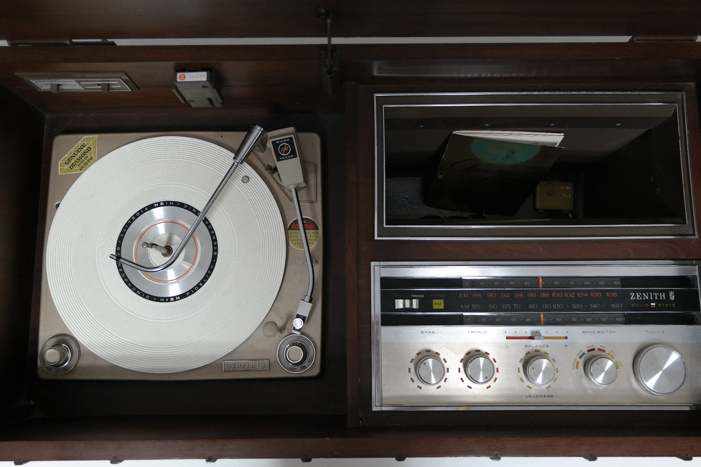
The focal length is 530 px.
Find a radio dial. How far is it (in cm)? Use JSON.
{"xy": [660, 369], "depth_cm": 52.6}
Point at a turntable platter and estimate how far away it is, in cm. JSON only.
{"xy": [184, 289], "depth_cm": 60.3}
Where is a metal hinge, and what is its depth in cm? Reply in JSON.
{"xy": [60, 42], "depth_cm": 55.2}
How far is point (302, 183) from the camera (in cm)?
60.8
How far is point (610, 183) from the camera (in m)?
0.639
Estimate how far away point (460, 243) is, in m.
0.550
